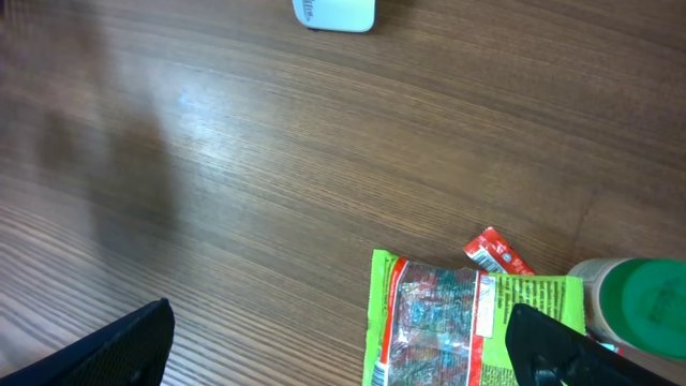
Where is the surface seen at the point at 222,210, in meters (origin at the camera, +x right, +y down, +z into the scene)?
(-0.125, 0.020, 0.371)

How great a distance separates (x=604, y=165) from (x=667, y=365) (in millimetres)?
182

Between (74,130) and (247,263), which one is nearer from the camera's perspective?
(247,263)

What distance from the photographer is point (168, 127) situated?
1.308ft

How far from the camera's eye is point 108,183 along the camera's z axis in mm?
393

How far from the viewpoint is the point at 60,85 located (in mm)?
428

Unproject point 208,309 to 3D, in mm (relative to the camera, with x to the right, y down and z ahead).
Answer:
(-133, 119, 352)

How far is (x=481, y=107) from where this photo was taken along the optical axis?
1.189 ft

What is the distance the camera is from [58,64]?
43.4 cm

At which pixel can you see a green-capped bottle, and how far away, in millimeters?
(643, 306), 236 millimeters

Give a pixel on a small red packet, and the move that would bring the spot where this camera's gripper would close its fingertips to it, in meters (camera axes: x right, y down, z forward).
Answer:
(495, 254), offset (0.144, 0.023, 0.224)

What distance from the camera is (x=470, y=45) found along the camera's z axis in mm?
378

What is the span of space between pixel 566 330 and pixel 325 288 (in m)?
0.28

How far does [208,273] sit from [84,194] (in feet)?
0.59

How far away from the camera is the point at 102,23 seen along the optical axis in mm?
440

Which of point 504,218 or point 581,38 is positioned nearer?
point 504,218

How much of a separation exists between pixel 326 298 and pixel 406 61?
0.874 feet

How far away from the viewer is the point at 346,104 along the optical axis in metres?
0.38

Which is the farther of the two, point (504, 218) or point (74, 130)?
point (74, 130)
